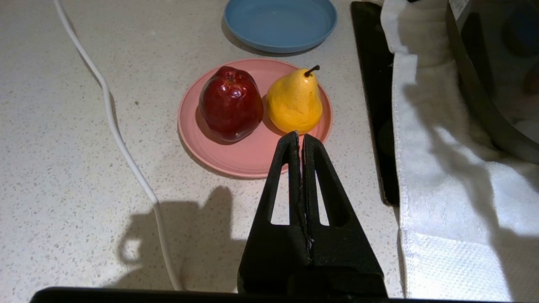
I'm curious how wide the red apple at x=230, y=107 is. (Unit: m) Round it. 0.07 m
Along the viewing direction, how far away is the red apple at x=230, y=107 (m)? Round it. 0.29 m
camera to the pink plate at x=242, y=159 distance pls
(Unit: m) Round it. 0.34 m
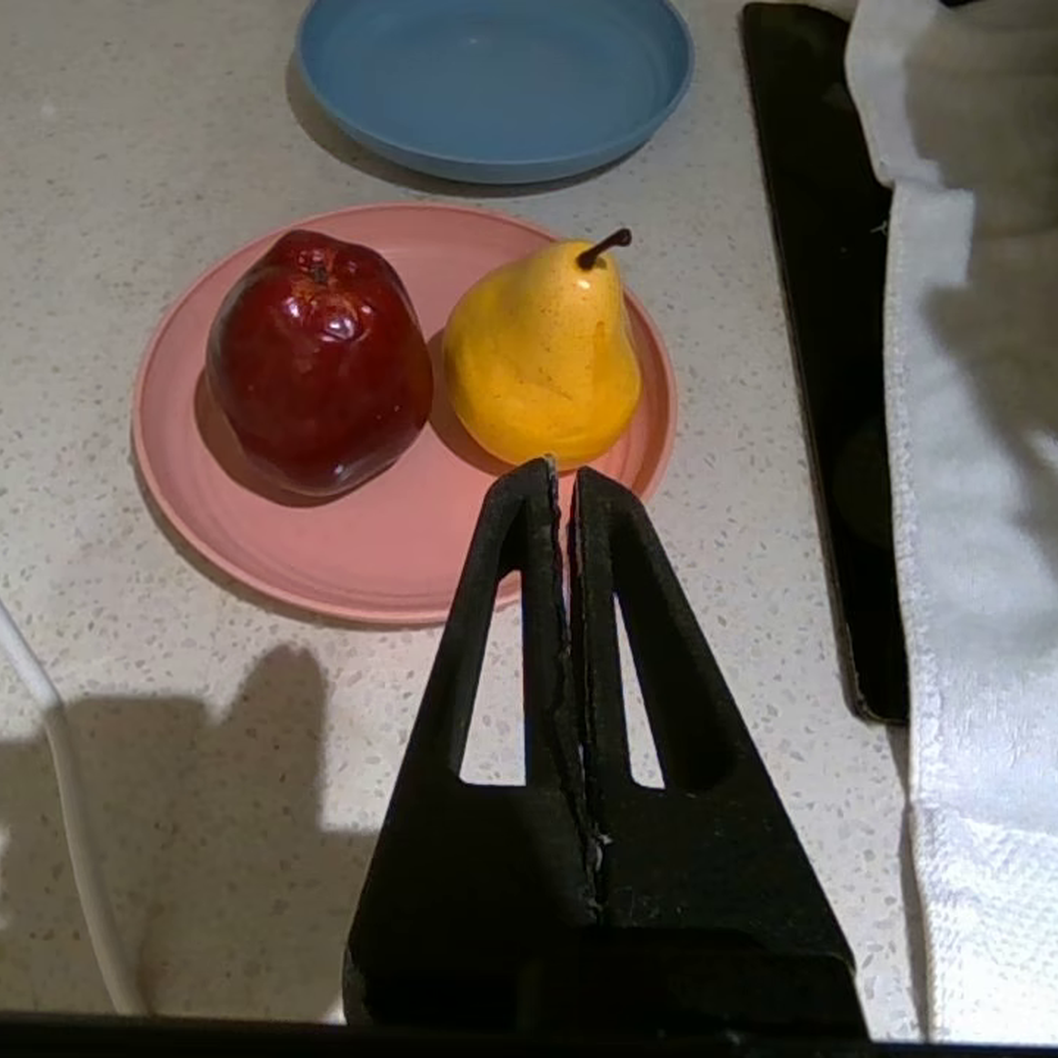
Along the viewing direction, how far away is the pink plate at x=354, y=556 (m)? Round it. 0.34 m
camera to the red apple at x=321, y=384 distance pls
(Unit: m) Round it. 0.29 m
